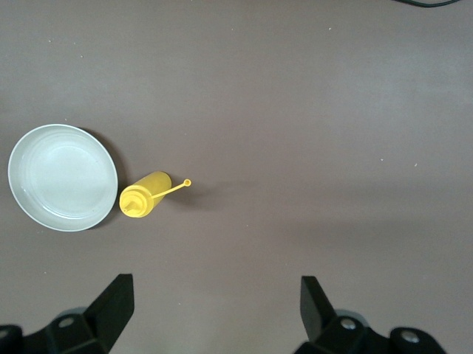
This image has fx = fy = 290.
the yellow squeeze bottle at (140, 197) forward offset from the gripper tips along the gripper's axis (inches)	9.2
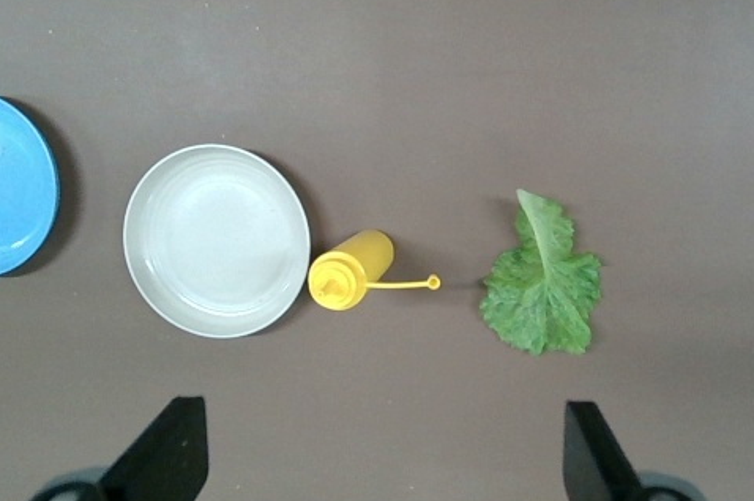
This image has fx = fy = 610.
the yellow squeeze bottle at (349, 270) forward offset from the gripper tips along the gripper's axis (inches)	12.1
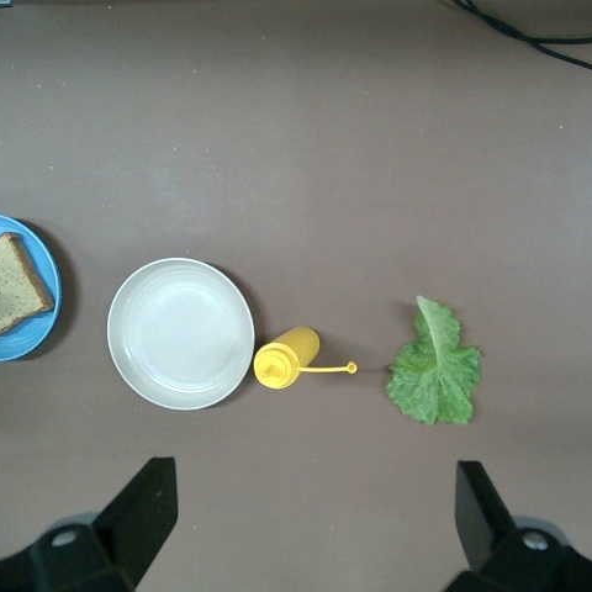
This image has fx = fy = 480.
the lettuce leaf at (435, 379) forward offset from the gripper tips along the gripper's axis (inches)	16.6
